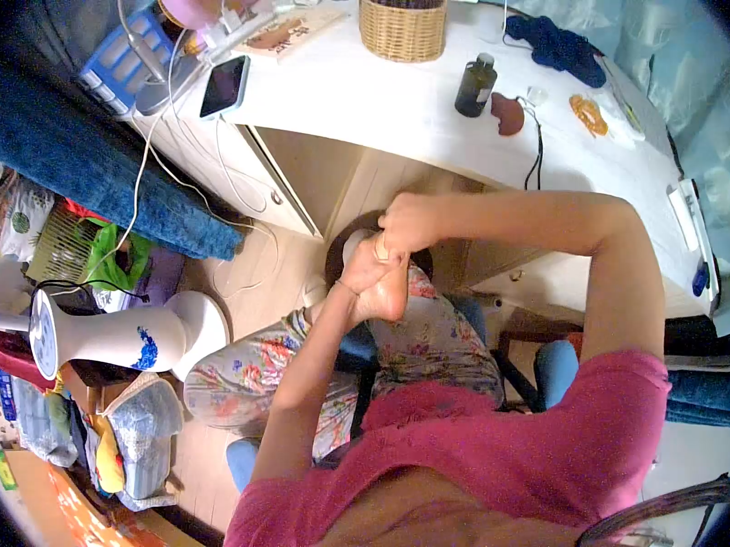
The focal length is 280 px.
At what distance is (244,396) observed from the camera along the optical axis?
0.415m

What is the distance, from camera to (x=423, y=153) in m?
0.339

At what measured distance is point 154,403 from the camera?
823 mm

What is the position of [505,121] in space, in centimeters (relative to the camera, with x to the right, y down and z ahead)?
(21.2, -22.9, 33.8)

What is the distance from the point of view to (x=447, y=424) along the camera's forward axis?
10.53 inches

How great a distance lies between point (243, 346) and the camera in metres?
0.439

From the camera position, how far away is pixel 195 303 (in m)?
1.062

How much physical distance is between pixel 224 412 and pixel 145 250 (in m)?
0.803

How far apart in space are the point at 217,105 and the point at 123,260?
2.414 feet

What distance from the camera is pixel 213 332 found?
1.021 metres

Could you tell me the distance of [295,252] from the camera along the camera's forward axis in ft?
3.691

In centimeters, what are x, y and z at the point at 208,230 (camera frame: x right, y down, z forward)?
(-54.3, -14.9, 85.5)

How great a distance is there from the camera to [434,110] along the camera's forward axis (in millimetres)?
348

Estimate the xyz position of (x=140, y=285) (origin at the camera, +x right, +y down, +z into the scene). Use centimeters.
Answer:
(-85.6, 5.1, 81.5)
